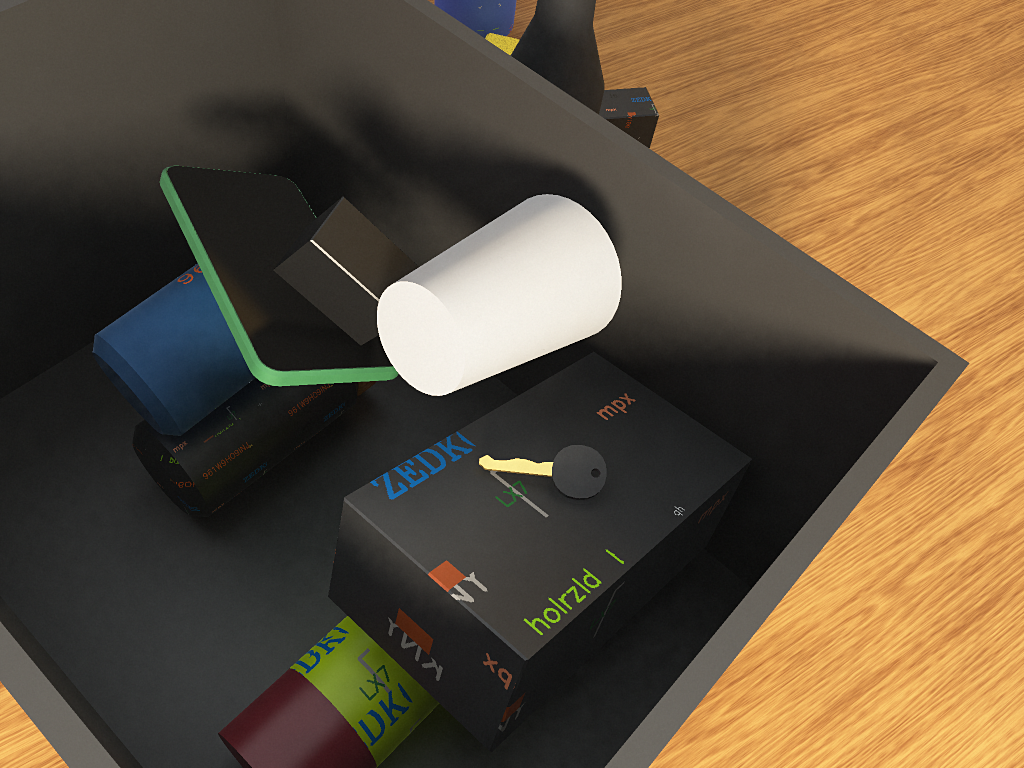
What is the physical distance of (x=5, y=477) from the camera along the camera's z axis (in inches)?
20.30

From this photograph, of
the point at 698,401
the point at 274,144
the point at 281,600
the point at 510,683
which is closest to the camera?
the point at 510,683

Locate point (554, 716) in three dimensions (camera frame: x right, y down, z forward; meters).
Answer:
(0.021, 0.167, 0.474)

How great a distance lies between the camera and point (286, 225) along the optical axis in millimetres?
449

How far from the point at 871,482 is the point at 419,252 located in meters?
0.323

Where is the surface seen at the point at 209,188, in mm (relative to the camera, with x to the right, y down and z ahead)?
(-142, -92, 444)

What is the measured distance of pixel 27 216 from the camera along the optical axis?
1.568 ft

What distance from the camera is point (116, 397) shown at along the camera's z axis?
551mm

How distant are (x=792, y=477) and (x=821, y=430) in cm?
4.0

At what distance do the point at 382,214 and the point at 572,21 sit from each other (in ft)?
0.518

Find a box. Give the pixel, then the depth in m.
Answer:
(525, 550), 0.368 m

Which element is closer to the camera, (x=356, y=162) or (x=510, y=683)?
(x=510, y=683)

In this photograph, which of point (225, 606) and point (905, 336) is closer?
point (905, 336)

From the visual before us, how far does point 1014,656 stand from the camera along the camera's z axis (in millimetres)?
521

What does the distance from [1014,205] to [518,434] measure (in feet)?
1.720

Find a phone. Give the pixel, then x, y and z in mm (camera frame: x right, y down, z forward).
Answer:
(246, 286), at (-113, -42, 402)

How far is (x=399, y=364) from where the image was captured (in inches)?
14.65

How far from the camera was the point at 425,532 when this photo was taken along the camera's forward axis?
1.192ft

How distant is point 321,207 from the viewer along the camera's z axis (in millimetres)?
616
